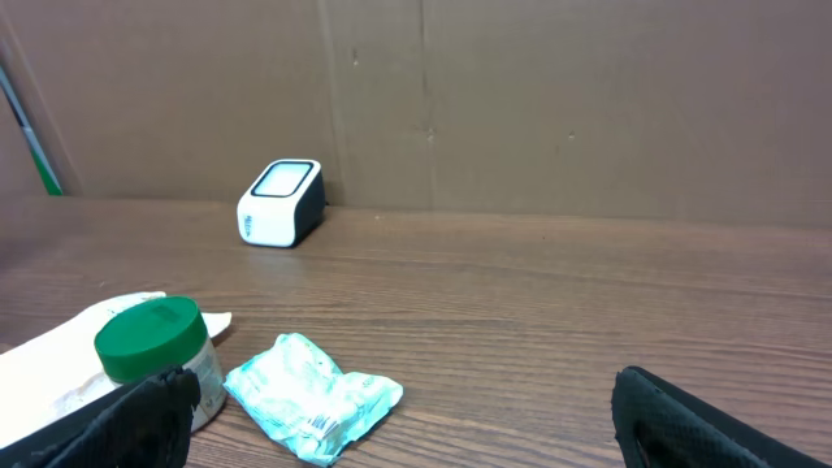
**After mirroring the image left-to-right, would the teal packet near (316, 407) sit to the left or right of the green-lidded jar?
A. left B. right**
A. left

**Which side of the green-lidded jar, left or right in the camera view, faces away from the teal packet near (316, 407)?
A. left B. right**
A. left

